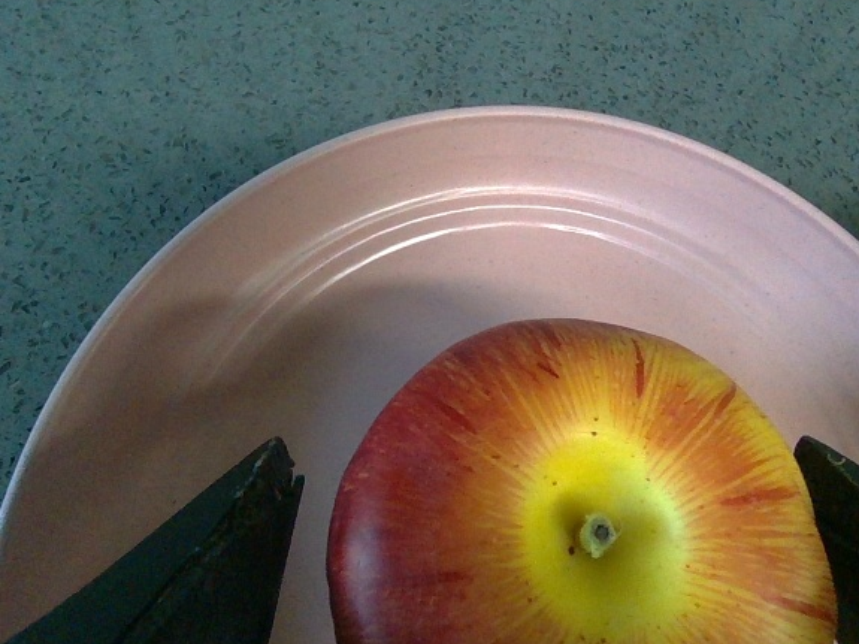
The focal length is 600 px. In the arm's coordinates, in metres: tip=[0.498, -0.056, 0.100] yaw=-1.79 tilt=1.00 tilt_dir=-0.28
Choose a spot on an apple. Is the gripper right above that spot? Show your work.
Apple: pixel (598, 508)
Spot straight below the gripper: (529, 446)
Offset right in the image ≈ 0.003 m
Offset up in the image ≈ -0.015 m
Image right, in the arm's axes = (cos(yaw), sin(yaw)) = (cos(-1.79), sin(-1.79)) = (-0.217, -0.976)
Image up, in the arm's axes = (-sin(yaw), cos(yaw)) = (0.976, -0.217)
Move = offset right · image right + offset up · image up = 0.003 · (-0.217, -0.976) + (-0.015) · (0.976, -0.217) = (-0.015, 0.000) m
Target = tip + move = (0.498, -0.056) + (-0.015, 0.000) = (0.483, -0.056) m
Length of the move = √((-0.015)² + 0.000²) = 0.015 m
Lined up (within 0.02 m)? 0.015 < 0.02, so yes
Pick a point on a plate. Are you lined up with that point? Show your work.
Plate: pixel (450, 239)
Spot straight below the gripper: (529, 446)
Offset right in the image ≈ -0.014 m
Offset up in the image ≈ 0.057 m
Image right, in the arm's axes = (cos(yaw), sin(yaw)) = (cos(-1.79), sin(-1.79)) = (-0.217, -0.976)
Image up, in the arm's axes = (-sin(yaw), cos(yaw)) = (0.976, -0.217)
Move = offset right · image right + offset up · image up = -0.014 · (-0.217, -0.976) + 0.057 · (0.976, -0.217) = (0.059, 0.001) m
Target = tip + move = (0.498, -0.056) + (0.059, 0.001) = (0.557, -0.055) m
Length of the move = √(0.059² + 0.001²) = 0.059 m
Lined up (within 0.02 m)? 0.059 ≥ 0.02, so no
